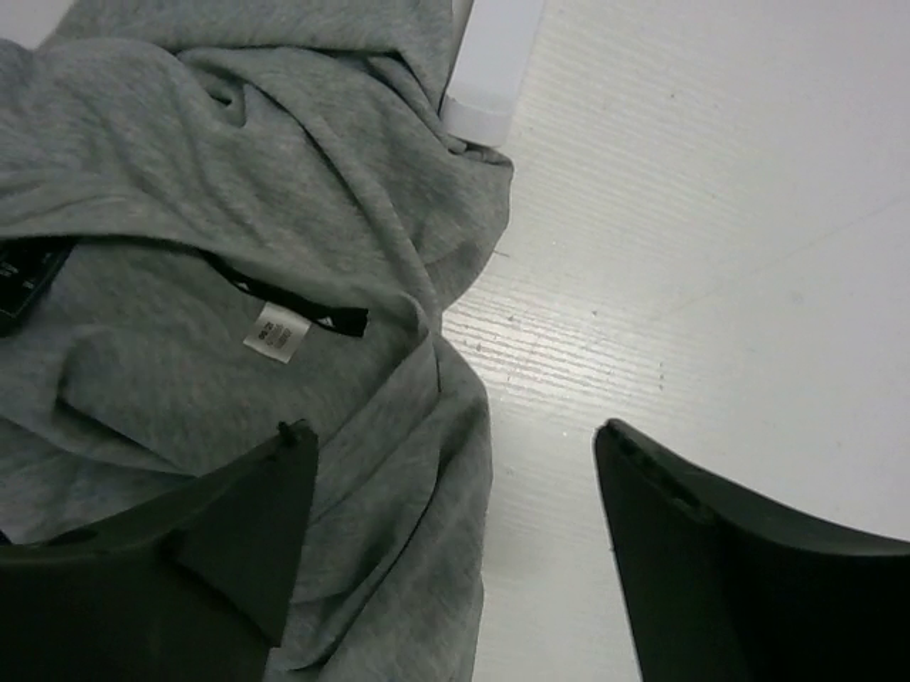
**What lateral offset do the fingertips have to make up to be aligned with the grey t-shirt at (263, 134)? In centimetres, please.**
6.5 cm left.

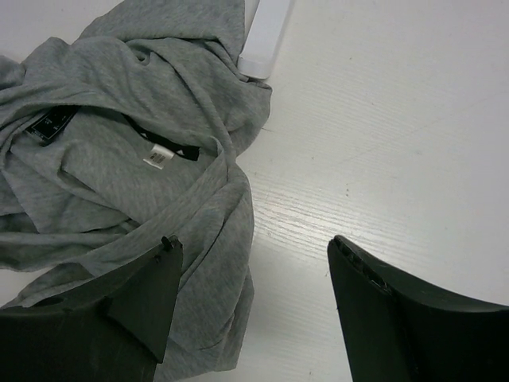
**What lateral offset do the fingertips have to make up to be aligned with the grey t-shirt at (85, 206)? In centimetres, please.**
12.1 cm left.

